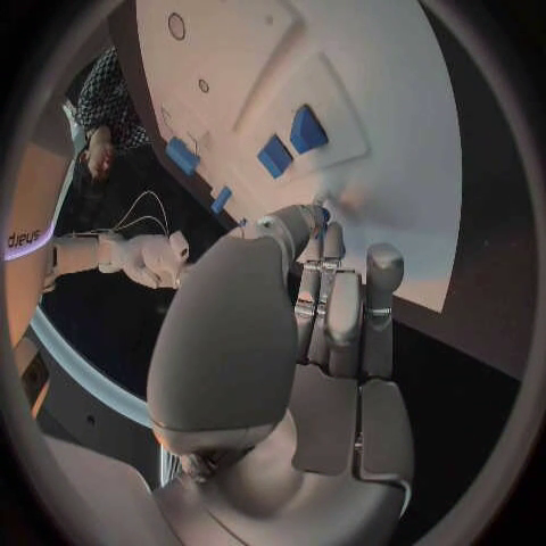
**Question:** Which one's further back, the spot at pixel [314, 126] or the spot at pixel [264, 151]?
**Answer:** spot at pixel [264, 151]

**Question:** Which one's further back, the spot at pixel [170, 147] or the spot at pixel [275, 170]?
**Answer:** spot at pixel [170, 147]

**Question:** Which one's further back, the spot at pixel [175, 143] or the spot at pixel [278, 98]?
**Answer:** spot at pixel [175, 143]

**Question:** Can you estimate how far the spot at pixel [278, 98] is from the spot at pixel [170, 147], in meters? A rough figure will do. Digits only.
**Answer:** 0.24

**Question:** distance camera the spot at pixel [354, 117]
[meters] A rough figure will do. Digits only.
**Answer:** 0.06

**Question:** How far is it from the spot at pixel [175, 143] over to the spot at pixel [275, 170], in meters? A rough figure will do. Digits only.
**Answer:** 0.23

**Question:** How far do you reckon the spot at pixel [354, 117] is from the spot at pixel [264, 151], in meters? A rough figure will do. Digits only.
**Answer:** 0.07

